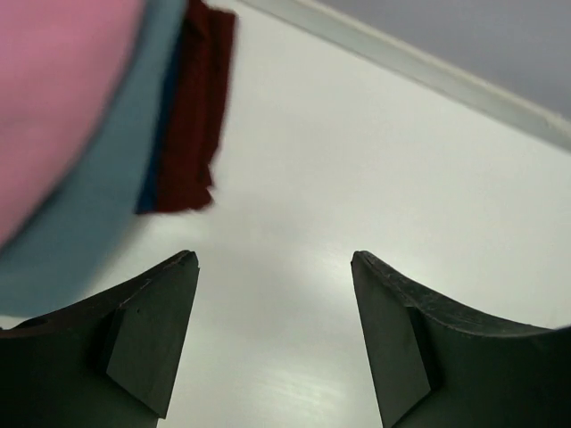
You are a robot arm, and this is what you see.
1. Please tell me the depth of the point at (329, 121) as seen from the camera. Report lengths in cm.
Roughly 32.5 cm from the viewpoint.
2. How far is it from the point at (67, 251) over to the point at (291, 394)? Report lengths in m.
roughly 0.219 m
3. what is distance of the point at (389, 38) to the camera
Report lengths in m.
Close to 0.339 m.
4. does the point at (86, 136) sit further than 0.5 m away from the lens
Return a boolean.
False
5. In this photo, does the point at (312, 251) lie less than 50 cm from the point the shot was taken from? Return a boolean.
True
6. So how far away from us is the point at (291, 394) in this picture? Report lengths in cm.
Roughly 31.2 cm.
